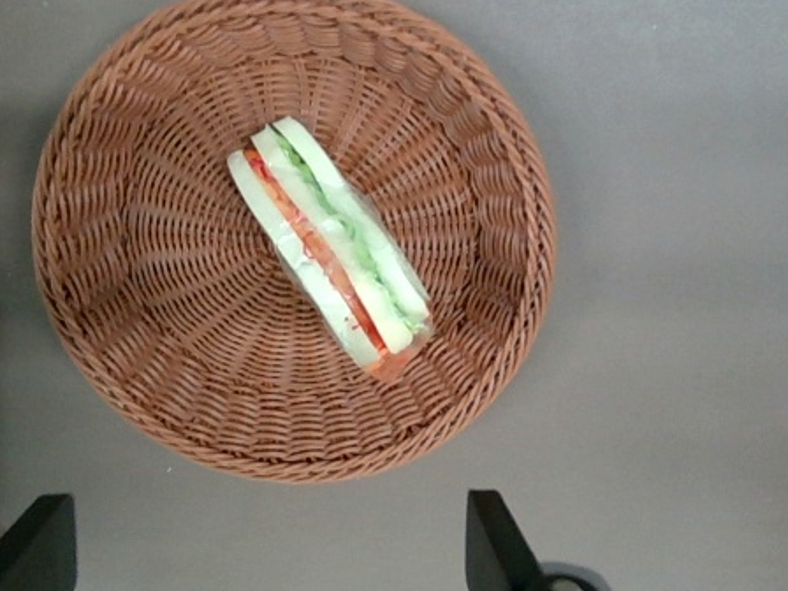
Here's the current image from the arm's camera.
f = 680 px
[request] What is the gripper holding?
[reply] Nothing
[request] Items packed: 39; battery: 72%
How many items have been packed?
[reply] 39 items
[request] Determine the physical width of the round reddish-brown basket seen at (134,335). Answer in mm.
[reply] 287 mm.
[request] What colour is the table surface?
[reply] Grey
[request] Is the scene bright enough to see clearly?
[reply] Yes, evenly lit
